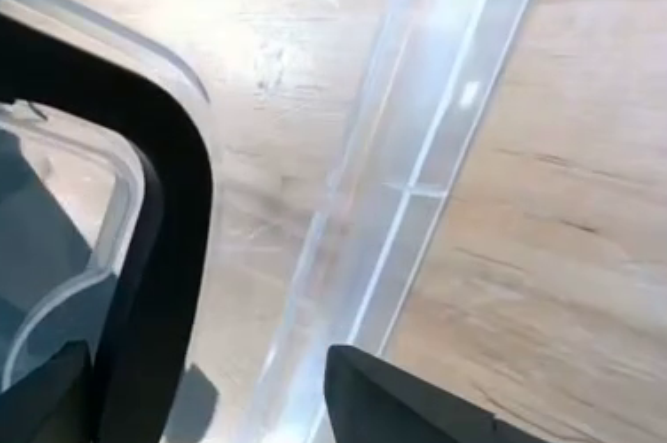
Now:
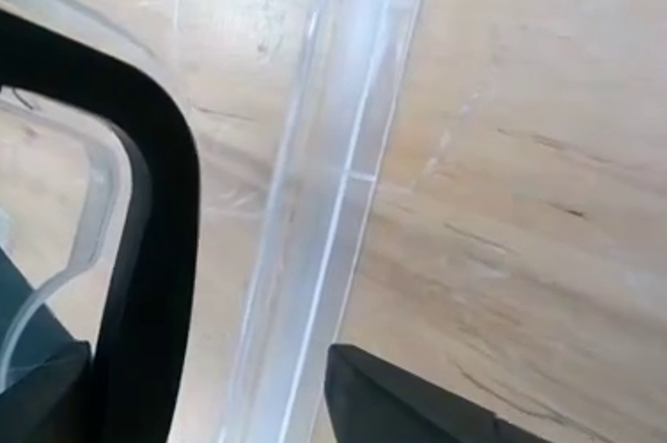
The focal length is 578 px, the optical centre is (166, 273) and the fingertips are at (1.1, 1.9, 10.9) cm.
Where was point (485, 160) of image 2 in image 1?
[491, 182]
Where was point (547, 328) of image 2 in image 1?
[570, 348]
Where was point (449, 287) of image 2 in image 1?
[466, 311]
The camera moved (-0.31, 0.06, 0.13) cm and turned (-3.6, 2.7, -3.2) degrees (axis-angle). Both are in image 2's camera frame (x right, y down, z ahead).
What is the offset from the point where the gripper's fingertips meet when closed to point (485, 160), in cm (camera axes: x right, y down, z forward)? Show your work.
In image 1: (491, 182)
Lens distortion: small
Corrected for the turn = (491, 182) rotated by (3.6, -2.7, 3.2) degrees = (465, 165)
Parallax in x = 465 - 485 = -20 px
Pixels from centre = 465 - 166 = 299 px
Depth = (focal length * move right - pixels from centre * move ahead) / parallax = (578 * (-0.31) - 299 * 0.13) / (-20) = (-179.18 - 38.87) / (-20) = -218.05 / (-20) = 10.9 cm
Right of the camera = (x - centre x) * depth / focal length = (485 - 166) * 10.9 / 578 = 6.0 cm
Down from the camera = (y - centre y) * depth / focal length = (160 - 273) * 10.9 / 578 = -2.1 cm
From the fingertips = (right, down, depth) - fingertips = (6.0, -2.1, 10.9) - (1.1, 1.9, 10.9) = (4.9, -4.0, 0.0) cm
If I closed now, would that point be between the fingertips? no
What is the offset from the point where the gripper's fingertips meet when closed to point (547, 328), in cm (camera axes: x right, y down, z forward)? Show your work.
In image 1: (570, 348)
Lens distortion: small
Corrected for the turn = (570, 348) rotated by (3.6, -2.7, 3.2) degrees = (524, 330)
Parallax in x = 524 - 547 = -23 px
Pixels from centre = 524 - 166 = 358 px
Depth = (focal length * move right - pixels from centre * move ahead) / parallax = (578 * (-0.31) - 358 * 0.13) / (-23) = (-179.18 - 46.54) / (-23) = -225.72 / (-23) = 9.8 cm
Right of the camera = (x - centre x) * depth / focal length = (547 - 166) * 9.8 / 578 = 6.5 cm
Down from the camera = (y - centre y) * depth / focal length = (328 - 273) * 9.8 / 578 = 0.9 cm
From the fingertips = (right, down, depth) - fingertips = (6.5, 0.9, 9.8) - (1.1, 1.9, 10.9) = (5.4, -1.0, -1.1) cm
If I closed now, would that point be between the fingertips? no
